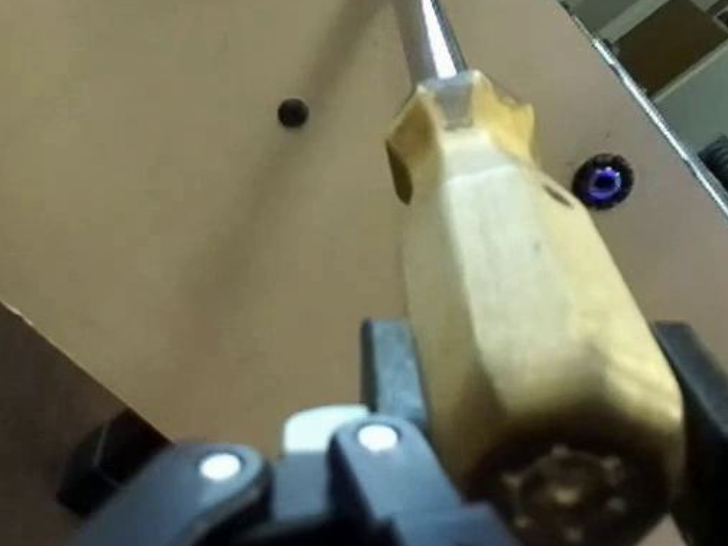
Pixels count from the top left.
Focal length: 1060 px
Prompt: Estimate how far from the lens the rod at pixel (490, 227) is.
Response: That's 6.7in.

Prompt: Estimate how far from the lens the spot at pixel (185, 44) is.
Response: That's 18.2in.

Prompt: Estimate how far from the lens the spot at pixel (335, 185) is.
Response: That's 19.6in.

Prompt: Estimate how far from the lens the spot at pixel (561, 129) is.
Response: That's 19.2in.

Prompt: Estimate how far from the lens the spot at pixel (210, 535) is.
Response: That's 4.3in.

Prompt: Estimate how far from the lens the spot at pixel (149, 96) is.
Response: That's 18.6in.

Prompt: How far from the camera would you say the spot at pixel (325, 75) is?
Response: 18.5in from the camera.

